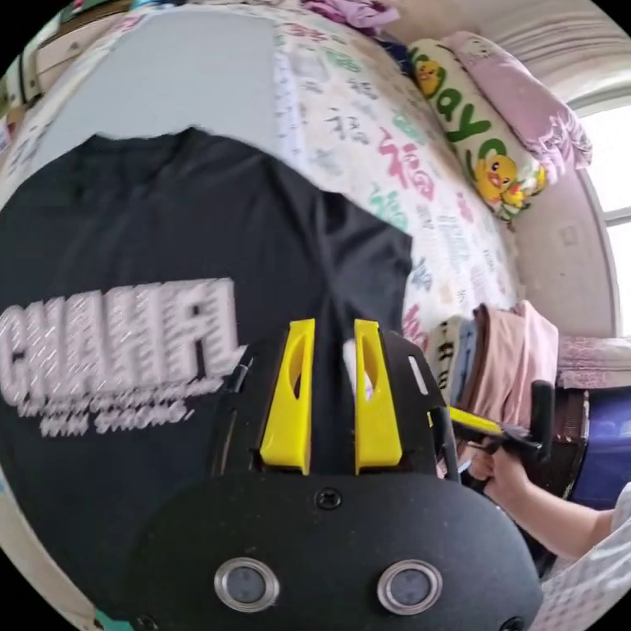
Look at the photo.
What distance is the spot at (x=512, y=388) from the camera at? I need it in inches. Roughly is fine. 21 inches.
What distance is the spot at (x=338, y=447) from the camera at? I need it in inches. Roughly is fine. 13 inches.
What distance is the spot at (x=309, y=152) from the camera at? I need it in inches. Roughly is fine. 16 inches.
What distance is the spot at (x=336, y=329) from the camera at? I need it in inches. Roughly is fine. 14 inches.
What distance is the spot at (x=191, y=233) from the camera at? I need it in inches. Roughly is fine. 11 inches.
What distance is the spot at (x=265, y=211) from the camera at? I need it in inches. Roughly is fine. 13 inches.
